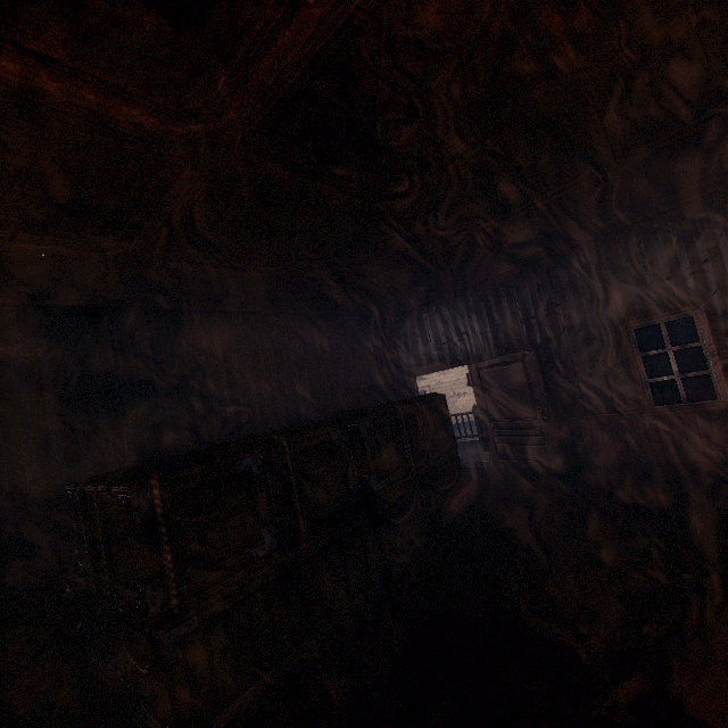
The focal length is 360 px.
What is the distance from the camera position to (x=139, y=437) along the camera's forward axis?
4484 millimetres

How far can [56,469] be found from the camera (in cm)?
386

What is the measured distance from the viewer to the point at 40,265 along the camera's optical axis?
3576 mm

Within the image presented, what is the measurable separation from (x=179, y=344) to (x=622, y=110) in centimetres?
553

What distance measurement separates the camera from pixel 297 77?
7.08 ft

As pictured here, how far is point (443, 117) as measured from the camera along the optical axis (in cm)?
276

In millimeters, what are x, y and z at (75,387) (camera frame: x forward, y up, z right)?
(4133, -265, -3274)

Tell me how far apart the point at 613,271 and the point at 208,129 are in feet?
20.5

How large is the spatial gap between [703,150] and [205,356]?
267 inches

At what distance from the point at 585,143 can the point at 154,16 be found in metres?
3.67

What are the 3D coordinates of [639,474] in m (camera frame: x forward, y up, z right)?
(5.42, -1.65, 4.11)

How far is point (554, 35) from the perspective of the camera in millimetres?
2256

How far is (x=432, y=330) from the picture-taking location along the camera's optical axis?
8.26 meters

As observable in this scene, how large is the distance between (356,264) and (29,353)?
4039 mm

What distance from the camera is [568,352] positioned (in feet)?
21.4

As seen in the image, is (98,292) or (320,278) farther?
(320,278)

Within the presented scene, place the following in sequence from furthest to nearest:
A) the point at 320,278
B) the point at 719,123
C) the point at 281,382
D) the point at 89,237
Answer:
the point at 281,382 > the point at 320,278 > the point at 719,123 > the point at 89,237

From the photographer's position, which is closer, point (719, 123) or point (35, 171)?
point (35, 171)

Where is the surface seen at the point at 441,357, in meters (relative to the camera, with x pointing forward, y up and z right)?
(8.16, 0.14, 1.75)

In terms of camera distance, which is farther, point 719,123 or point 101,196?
point 719,123

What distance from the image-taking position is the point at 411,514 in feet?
14.8

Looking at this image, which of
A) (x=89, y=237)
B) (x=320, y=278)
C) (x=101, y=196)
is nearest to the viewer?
(x=101, y=196)

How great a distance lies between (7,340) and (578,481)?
7.61 m
